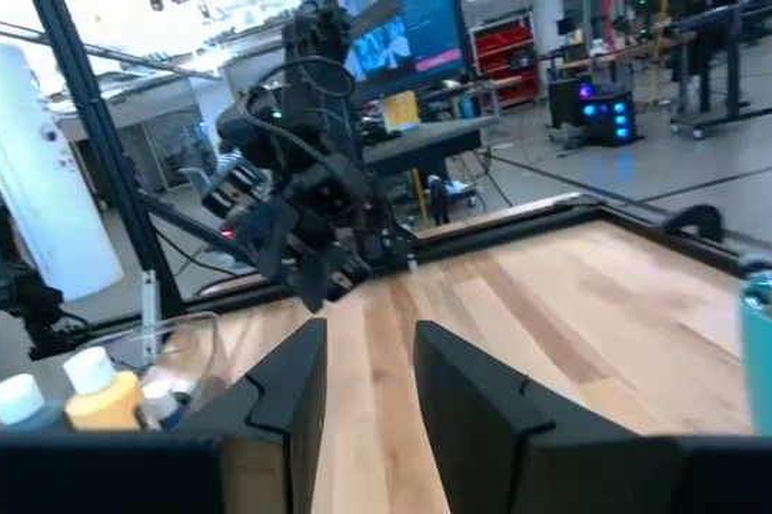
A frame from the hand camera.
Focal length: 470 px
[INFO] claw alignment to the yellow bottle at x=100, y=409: Left: 6 inches / down: 6 inches
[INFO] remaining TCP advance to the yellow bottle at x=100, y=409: 6 inches
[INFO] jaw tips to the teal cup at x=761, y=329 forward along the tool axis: 4 inches
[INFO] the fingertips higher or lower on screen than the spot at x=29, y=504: Higher
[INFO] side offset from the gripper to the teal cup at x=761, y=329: Right: 8 inches
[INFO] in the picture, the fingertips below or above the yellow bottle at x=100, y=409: Above
